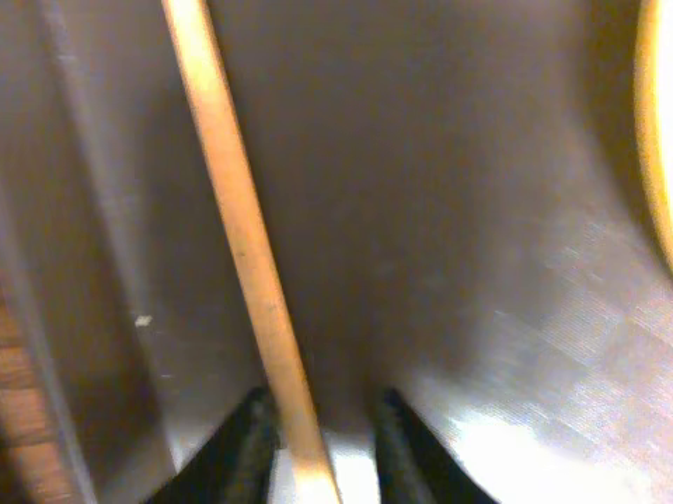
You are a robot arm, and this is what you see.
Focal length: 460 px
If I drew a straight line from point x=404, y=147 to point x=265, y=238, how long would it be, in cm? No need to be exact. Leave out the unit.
3
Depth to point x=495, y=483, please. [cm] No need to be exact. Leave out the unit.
10
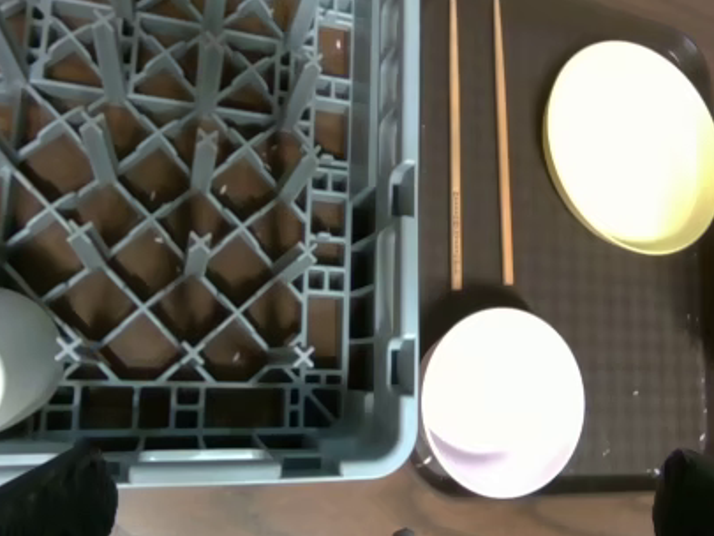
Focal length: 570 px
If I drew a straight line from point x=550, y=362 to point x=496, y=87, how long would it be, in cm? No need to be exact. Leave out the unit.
22
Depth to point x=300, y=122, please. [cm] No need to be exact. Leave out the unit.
39
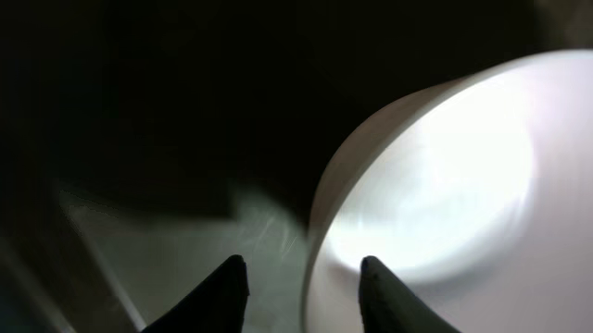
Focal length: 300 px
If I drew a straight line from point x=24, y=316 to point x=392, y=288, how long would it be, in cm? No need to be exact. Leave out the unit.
13
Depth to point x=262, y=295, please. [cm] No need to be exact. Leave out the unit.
13
